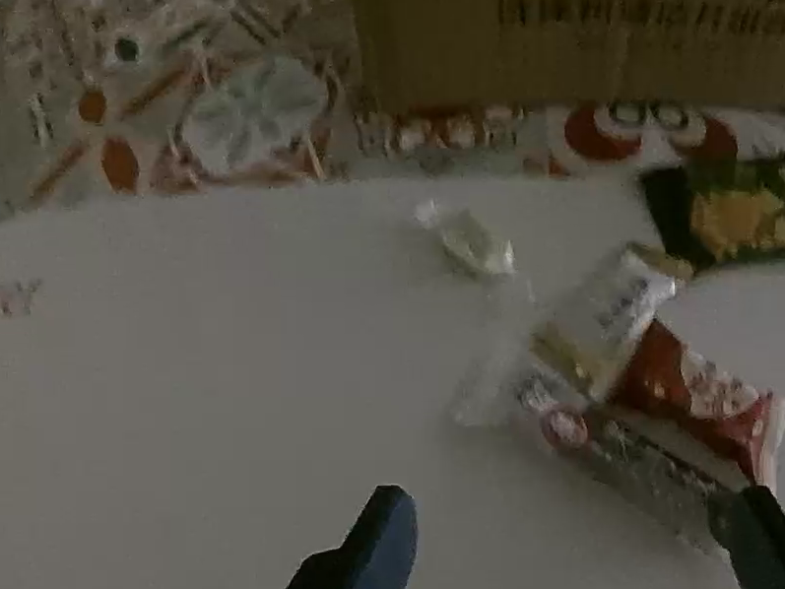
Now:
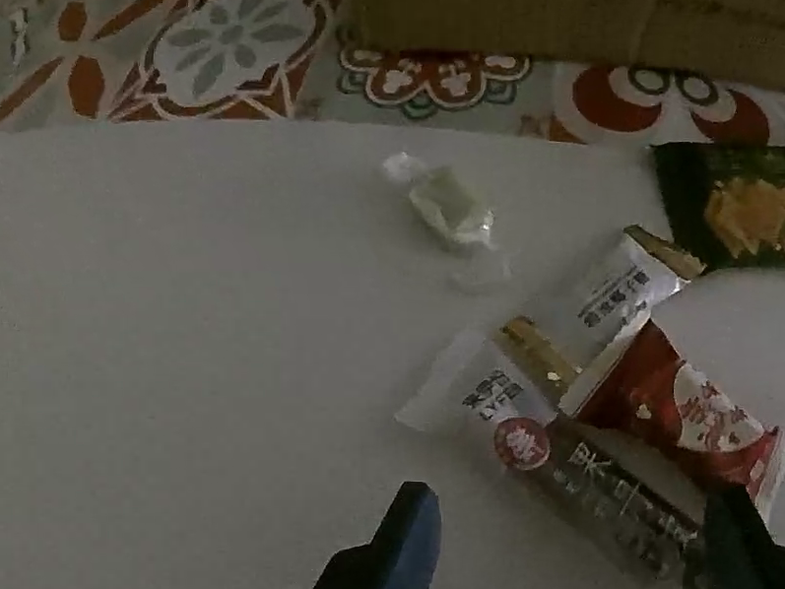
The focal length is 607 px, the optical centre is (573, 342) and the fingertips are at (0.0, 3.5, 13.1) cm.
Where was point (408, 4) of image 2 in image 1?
[414, 73]
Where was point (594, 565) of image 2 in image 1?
[633, 518]
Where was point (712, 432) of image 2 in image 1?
[717, 401]
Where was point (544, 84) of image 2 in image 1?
[539, 128]
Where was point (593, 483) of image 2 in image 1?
[625, 452]
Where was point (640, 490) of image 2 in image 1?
[664, 453]
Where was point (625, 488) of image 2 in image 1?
[652, 452]
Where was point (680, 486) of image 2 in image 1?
[695, 448]
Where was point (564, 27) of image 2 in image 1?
[550, 76]
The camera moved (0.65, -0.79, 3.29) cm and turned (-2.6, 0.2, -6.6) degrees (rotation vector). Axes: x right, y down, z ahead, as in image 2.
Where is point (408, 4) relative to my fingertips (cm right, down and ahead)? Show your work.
Same point in image 1: (414, 73)
Lens distortion: too large to triangulate
Estimated depth ≈ 17.4 cm
Right of the camera ≈ -5.5 cm
Down from the camera ≈ -11.2 cm
Offset = (right, down, depth) − fingertips = (-5.5, -11.2, 17.4) − (0.0, 3.5, 13.1) = (-5.5, -14.7, 4.3) cm
Would the fingertips close on that exact spot? no
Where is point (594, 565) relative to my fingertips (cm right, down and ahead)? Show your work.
Same point in image 1: (633, 518)
Lens distortion: small
Corrected for the turn = (633, 518) rotated by (2.6, -0.2, 6.6) degrees = (611, 494)
Shift in y = 494 − 565 = -71 px
Pixels from centre = 494 − 342 = 152 px
Depth = (focal length × move down − pixels from centre × move ahead) ÷ shift = (607 × (-0.79) − 152 × 3.29) ÷ (-71) = (-479.53 − 500.08) ÷ (-71) = -979.61 ÷ (-71) = 13.8 cm
Right of the camera ≈ 0.5 cm
Down from the camera ≈ 5.3 cm
Offset = (right, down, depth) − fingertips = (0.5, 5.3, 13.8) − (0.0, 3.5, 13.1) = (0.5, 1.8, 0.7) cm
Would the fingertips close on that exact spot? no
